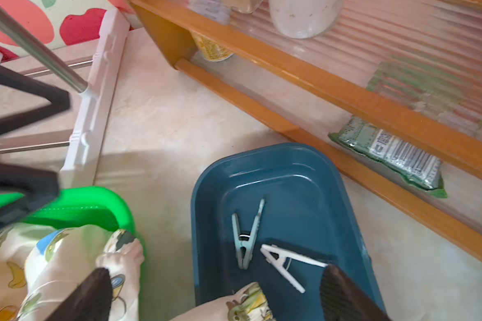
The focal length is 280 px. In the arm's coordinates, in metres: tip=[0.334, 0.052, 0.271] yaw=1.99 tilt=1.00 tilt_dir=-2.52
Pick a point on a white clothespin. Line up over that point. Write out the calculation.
White clothespin: at (266, 248)
Going straight down, the gripper lands at: (279, 289)
Error right in the image ≈ -0.010 m
Error up in the image ≈ 0.038 m
Image right, in the arm's axes = (cos(yaw), sin(yaw)) = (cos(1.99), sin(1.99)) = (-0.407, 0.913)
Image up, in the arm's axes = (-sin(yaw), cos(yaw)) = (-0.913, -0.407)
Move = error right × image right + error up × image up = -0.010 × (-0.407, 0.913) + 0.038 × (-0.913, -0.407) = (-0.031, -0.025) m
Target = tip + move = (0.334, 0.052) + (-0.031, -0.025) = (0.303, 0.027) m
Length of the move = √((-0.031)² + (-0.025)²) = 0.040 m
Already lined up (within 0.02 m)? 0.040 ≥ 0.02, so no
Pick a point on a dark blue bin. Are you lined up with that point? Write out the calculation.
Dark blue bin: at (307, 223)
Going straight down, the gripper lands at: (279, 289)
Error right in the image ≈ 0.040 m
Error up in the image ≈ 0.065 m
Image right, in the arm's axes = (cos(yaw), sin(yaw)) = (cos(1.99), sin(1.99)) = (-0.407, 0.913)
Image up, in the arm's axes = (-sin(yaw), cos(yaw)) = (-0.913, -0.407)
Move = error right × image right + error up × image up = 0.040 × (-0.407, 0.913) + 0.065 × (-0.913, -0.407) = (-0.076, 0.010) m
Target = tip + move = (0.334, 0.052) + (-0.076, 0.010) = (0.258, 0.062) m
Length of the move = √((-0.076)² + 0.010²) = 0.077 m
Lined up (within 0.02 m)? 0.077 ≥ 0.02, so no
